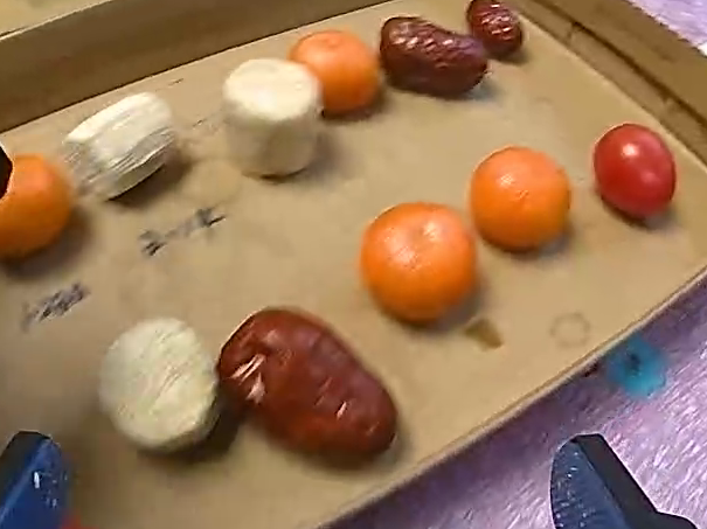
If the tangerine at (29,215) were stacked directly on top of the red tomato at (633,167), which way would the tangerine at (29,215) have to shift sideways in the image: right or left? Right.
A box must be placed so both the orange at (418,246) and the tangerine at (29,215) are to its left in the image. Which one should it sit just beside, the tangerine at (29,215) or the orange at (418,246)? The orange.
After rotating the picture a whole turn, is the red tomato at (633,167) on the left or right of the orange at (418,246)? Right.
